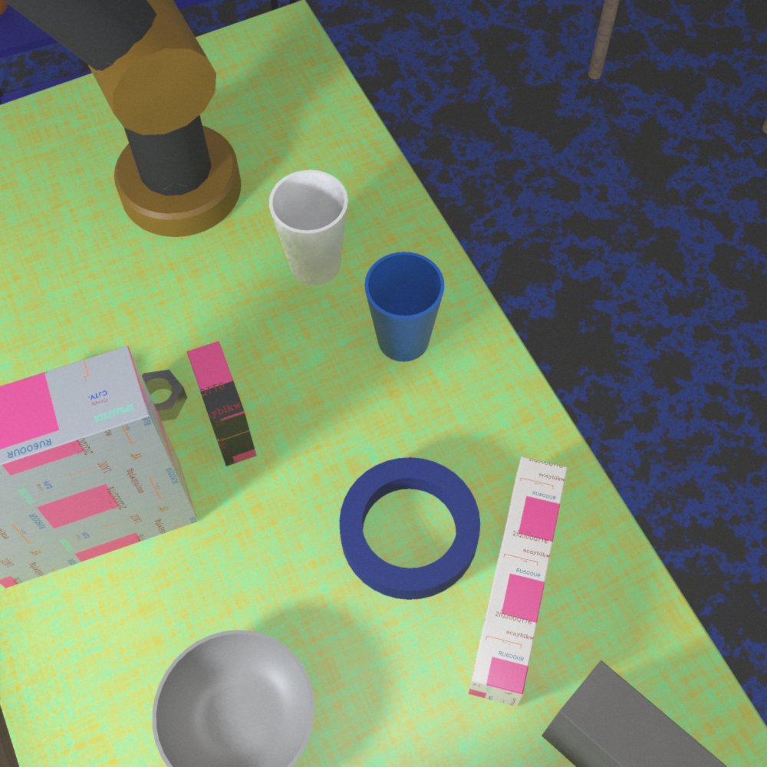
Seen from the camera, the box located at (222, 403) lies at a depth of 0.82 meters.
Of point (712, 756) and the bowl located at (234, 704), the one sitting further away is the bowl located at (234, 704).
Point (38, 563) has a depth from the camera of 0.82 meters.
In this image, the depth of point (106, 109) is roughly 1.08 meters.
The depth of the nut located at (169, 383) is 0.91 meters.
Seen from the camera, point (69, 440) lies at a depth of 0.68 meters.
